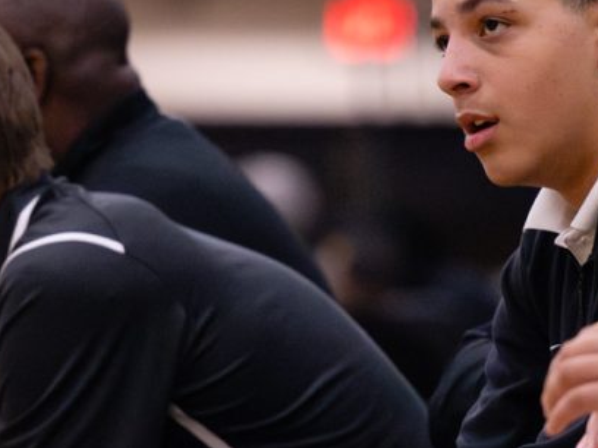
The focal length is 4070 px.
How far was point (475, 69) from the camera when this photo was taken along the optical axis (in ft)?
15.1

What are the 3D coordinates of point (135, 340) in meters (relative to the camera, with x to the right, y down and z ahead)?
(-0.21, 0.15, 5.25)

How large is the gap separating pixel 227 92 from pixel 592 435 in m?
18.7

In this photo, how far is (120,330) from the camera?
522 centimetres

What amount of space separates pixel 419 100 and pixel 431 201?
901 millimetres

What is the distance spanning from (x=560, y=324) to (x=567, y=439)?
46 centimetres

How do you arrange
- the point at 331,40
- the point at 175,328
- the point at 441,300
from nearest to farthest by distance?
1. the point at 175,328
2. the point at 441,300
3. the point at 331,40

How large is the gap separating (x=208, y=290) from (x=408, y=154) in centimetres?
1708

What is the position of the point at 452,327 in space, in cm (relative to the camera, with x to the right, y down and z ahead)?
(50, 34, 1337)

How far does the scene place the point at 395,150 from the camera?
2253 centimetres

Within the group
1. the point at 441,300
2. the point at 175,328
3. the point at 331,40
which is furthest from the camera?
the point at 331,40

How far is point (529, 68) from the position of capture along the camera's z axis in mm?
4595

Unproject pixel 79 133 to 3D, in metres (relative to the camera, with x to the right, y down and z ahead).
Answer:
(-0.39, -0.16, 7.17)

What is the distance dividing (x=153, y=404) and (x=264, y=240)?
165 centimetres

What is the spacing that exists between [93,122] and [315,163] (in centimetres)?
1558

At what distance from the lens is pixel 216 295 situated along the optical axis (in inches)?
215

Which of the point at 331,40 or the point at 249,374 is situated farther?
the point at 331,40

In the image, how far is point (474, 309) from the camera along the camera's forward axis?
14.6m

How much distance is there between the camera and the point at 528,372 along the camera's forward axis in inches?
184

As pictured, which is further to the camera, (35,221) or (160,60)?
(160,60)

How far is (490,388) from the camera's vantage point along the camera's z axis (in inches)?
188

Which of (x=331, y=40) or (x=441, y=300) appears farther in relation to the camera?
(x=331, y=40)

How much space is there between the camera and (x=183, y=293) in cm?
539
